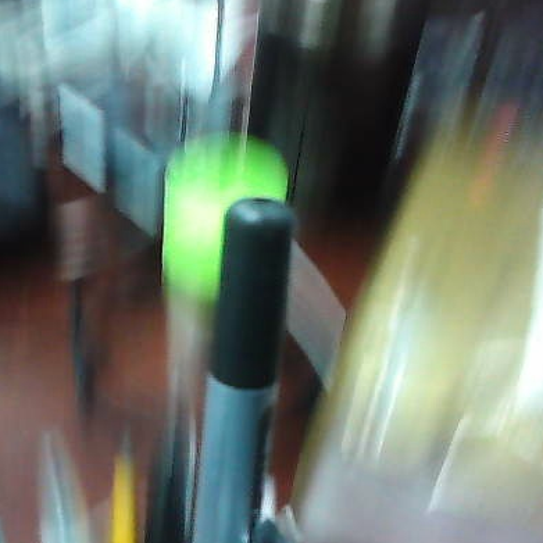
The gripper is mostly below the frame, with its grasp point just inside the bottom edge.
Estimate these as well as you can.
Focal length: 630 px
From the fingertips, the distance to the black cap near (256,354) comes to 1.5 inches.
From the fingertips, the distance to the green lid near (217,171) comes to 8.1 inches.
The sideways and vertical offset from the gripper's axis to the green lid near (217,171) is 0.8 inches to the right and 0.9 inches down.
